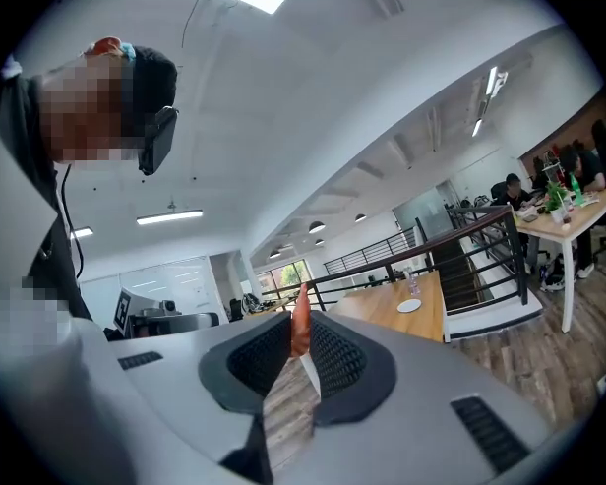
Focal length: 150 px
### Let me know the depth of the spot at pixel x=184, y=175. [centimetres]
224.1 centimetres

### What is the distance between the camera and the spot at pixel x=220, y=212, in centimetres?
364.1 centimetres

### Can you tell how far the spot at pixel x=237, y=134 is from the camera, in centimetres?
204.8 centimetres

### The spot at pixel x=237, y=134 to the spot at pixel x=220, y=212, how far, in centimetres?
218.1 centimetres

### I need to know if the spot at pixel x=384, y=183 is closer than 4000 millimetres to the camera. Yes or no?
no

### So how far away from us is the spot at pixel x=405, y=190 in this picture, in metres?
5.277 metres

